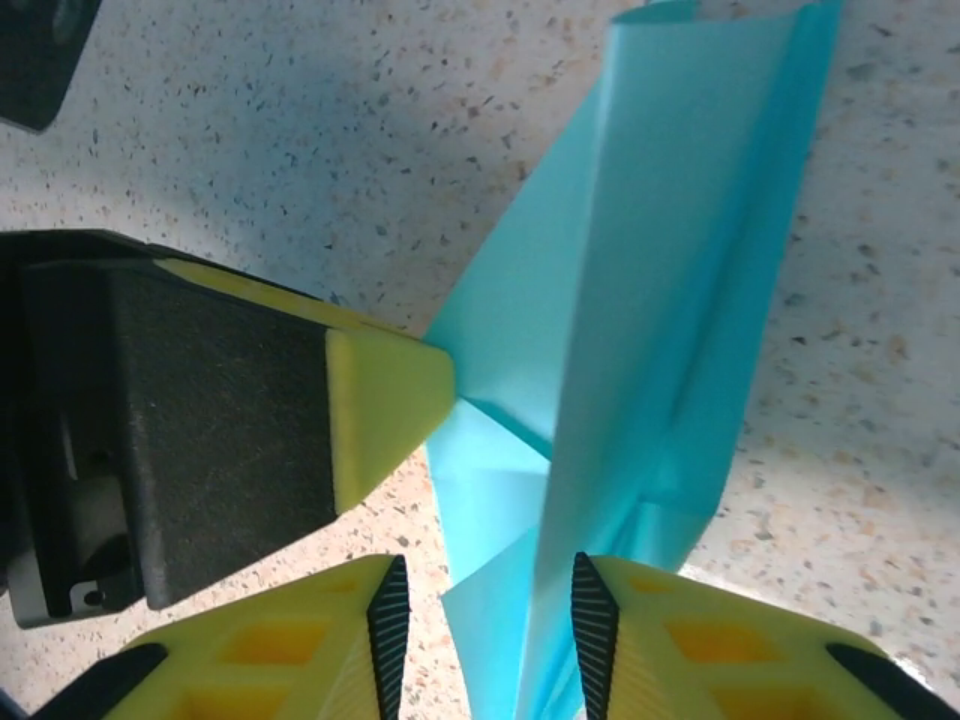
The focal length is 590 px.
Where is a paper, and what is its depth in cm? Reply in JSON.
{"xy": [602, 323], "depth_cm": 12.5}
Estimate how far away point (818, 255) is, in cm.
11.5
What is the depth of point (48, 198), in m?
0.25
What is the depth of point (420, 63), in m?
0.15
